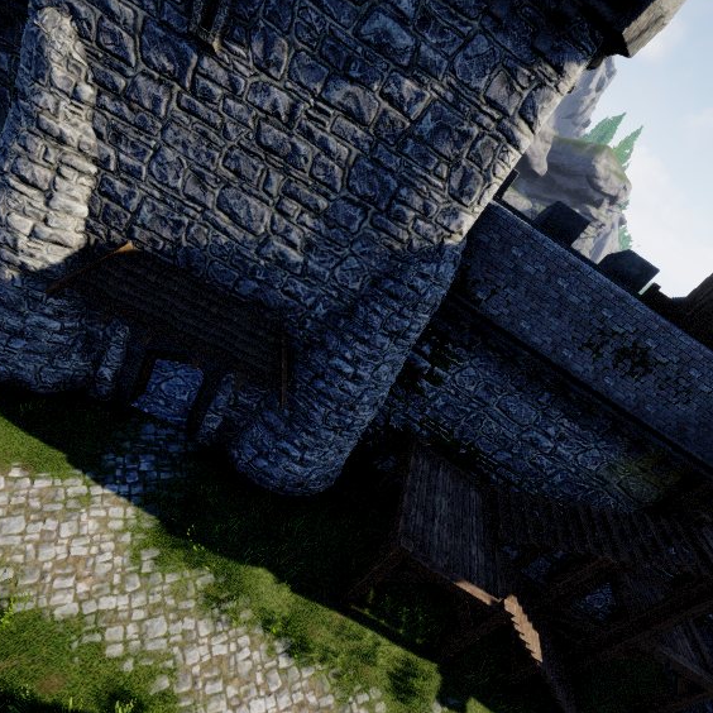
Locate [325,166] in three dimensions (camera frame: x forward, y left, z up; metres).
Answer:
(8.80, 0.66, 4.16)

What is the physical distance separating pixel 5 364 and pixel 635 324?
1709cm

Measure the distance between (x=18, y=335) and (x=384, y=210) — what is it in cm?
1020

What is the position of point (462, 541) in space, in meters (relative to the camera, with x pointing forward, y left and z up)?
(10.82, -2.84, -4.95)

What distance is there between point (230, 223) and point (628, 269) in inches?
525

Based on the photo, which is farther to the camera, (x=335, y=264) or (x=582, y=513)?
(x=582, y=513)

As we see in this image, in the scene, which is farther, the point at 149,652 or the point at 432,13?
the point at 149,652

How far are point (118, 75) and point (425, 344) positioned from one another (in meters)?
10.0

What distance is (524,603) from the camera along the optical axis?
1132 cm

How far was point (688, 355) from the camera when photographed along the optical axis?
1071 centimetres

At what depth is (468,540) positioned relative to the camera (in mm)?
10964

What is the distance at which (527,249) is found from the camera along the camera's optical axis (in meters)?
10.5

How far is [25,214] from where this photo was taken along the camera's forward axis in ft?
31.1

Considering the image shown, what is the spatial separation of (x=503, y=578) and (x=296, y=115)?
39.7 ft

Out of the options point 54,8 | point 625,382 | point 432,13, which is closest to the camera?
point 432,13

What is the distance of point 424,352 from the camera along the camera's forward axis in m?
13.1

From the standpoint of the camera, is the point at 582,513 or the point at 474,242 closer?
the point at 474,242

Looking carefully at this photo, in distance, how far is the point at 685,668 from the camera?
1158cm

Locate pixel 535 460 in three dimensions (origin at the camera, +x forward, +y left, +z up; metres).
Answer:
(13.91, -6.23, -3.61)

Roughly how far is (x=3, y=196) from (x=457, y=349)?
12.2m

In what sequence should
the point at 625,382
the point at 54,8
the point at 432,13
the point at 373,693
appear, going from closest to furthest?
the point at 432,13, the point at 54,8, the point at 373,693, the point at 625,382

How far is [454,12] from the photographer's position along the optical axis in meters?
7.23

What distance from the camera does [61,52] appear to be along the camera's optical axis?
806 centimetres
